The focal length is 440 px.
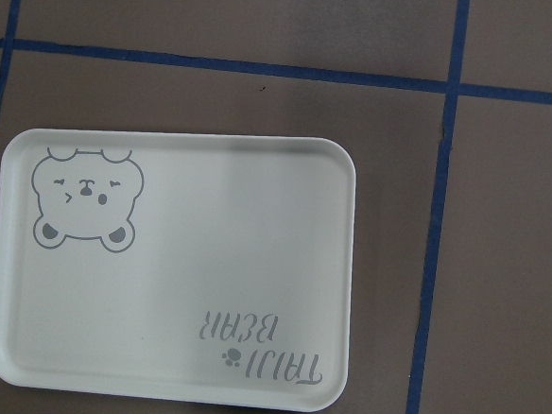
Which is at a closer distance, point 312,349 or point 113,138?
point 312,349

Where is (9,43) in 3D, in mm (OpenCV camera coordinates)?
(-247, -152, 407)

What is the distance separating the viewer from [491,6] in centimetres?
37.2

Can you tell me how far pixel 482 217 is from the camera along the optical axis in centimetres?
36.1

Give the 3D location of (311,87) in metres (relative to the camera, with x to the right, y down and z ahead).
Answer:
(0.031, -0.104, 0.380)

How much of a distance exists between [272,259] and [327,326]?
0.072 meters

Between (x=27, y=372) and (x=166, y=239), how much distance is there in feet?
0.549

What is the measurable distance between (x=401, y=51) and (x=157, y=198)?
24.6 centimetres

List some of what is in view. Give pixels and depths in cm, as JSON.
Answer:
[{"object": "tray", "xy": [212, 269], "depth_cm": 37.6}]

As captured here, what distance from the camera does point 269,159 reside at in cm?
37.6

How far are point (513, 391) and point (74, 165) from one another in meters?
0.418

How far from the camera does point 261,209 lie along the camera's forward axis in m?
0.375

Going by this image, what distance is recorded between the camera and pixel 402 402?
35.5cm

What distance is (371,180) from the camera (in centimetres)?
37.0

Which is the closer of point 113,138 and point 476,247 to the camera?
point 476,247

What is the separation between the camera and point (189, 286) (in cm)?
37.6

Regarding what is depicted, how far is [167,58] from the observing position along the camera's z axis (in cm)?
39.3
